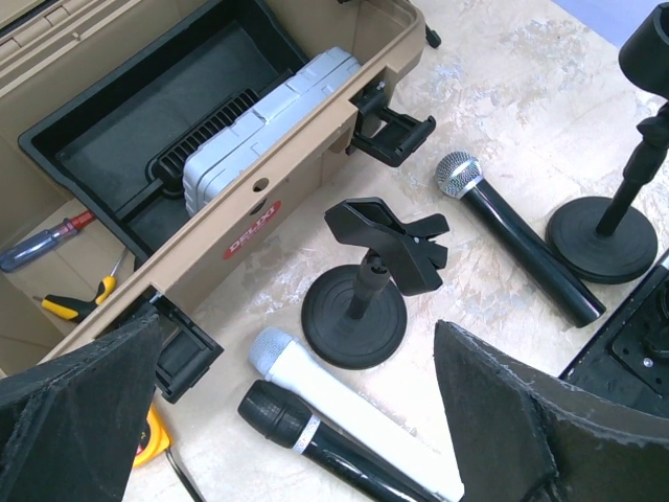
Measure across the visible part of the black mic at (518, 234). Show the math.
Actual size ≈ 22.9 cm
Edge pixels: (443, 158), (599, 316)
Size in the image = √((599 − 443)² + (316 − 158)²) = 222 px
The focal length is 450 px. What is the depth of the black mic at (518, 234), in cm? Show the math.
Depth = focal length × actual size / size in the image = 450 × 22.9 / 222 = 46.4 cm
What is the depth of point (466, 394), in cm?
11.4
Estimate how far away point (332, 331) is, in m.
0.46
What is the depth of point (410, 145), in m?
0.37
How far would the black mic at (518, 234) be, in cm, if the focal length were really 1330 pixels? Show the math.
Depth = focal length × actual size / size in the image = 1330 × 22.9 / 222 = 137.2 cm
